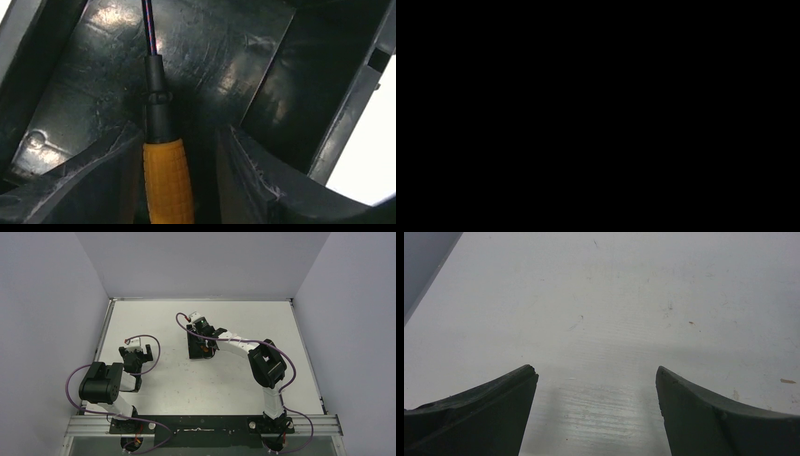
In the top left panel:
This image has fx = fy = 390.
(1) What's the camera's distance to the screwdriver at pixel 168,193, in metres? Return JSON.
Solution: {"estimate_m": 0.18}
(2) Is the black bin at pixel 347,109 nearer the camera than pixel 327,191 is? Return JSON.
Solution: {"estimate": false}
(3) distance camera pixel 206,91
Report lengths in metres. Return JSON.
Solution: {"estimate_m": 0.20}
(4) Under 0.3 m from the camera, pixel 21,38? Return JSON.
Solution: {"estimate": true}
(5) Could you estimate how far pixel 317,176 is from the camera, in metres? Return JSON.
Solution: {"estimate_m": 0.14}
(6) what depth is pixel 356,73 at
Report lengths in metres. Return JSON.
Solution: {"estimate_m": 0.14}
(7) Less than 0.1 m from the camera: is that where pixel 76,93 is? Return JSON.
Solution: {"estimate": false}
